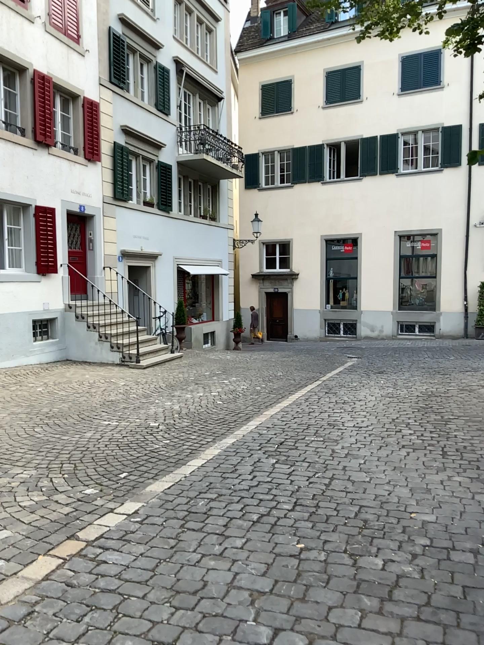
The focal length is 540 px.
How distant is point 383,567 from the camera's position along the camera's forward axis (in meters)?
2.68

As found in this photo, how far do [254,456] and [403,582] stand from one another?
2.16 m

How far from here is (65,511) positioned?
3391 millimetres

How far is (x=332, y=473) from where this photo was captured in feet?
13.5

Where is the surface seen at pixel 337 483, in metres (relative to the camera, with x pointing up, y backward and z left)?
(-1.18, -3.89, -0.69)

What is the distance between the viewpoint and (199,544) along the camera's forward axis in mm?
2938

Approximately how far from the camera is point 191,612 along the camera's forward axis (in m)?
2.29

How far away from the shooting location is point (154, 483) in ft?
12.9

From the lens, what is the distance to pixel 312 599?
2.38m

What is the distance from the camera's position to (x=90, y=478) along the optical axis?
13.1 feet

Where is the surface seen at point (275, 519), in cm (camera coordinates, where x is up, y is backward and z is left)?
(-121, -328, -19)

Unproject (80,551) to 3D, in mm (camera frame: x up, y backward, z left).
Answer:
(-1238, -2871, 869)

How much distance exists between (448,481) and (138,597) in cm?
246

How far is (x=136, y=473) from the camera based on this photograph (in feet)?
13.6
